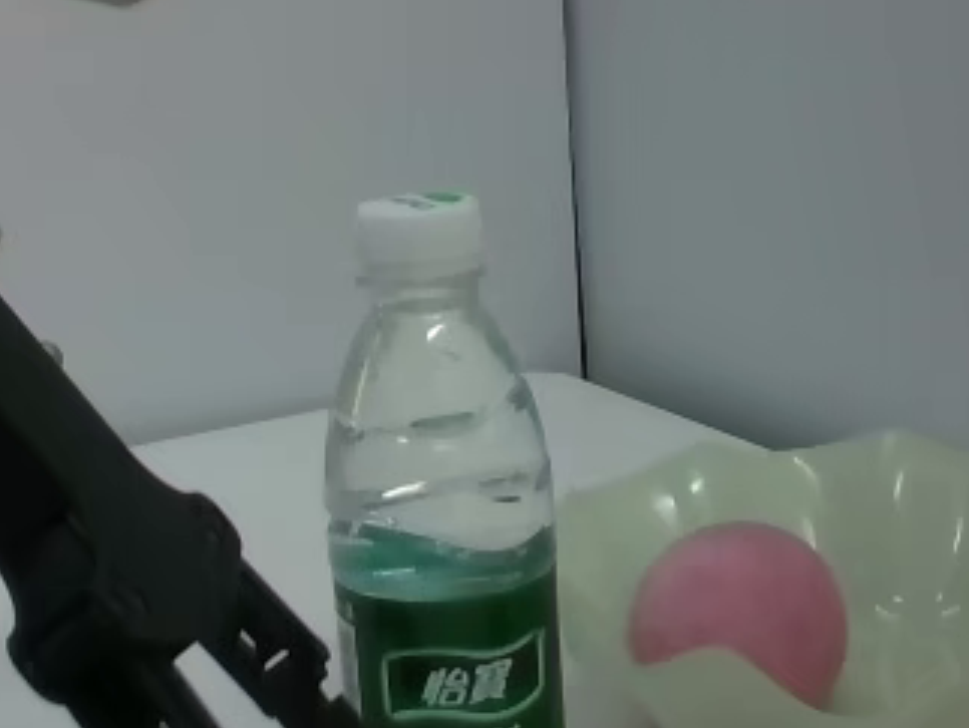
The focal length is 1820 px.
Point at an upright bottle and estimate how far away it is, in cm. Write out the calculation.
Position in the image: (443, 573)
Endpoints: (330, 543), (556, 534)
Apparent size = sqrt((556 - 330)^2 + (543 - 534)^2) = 226 px
Actual size ≈ 5.8 cm
Depth = focal length * actual size / apparent size = 1820 * 5.8 / 226 = 46.7 cm
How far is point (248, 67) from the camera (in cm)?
91.5
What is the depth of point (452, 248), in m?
0.443
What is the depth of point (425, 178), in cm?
96.8
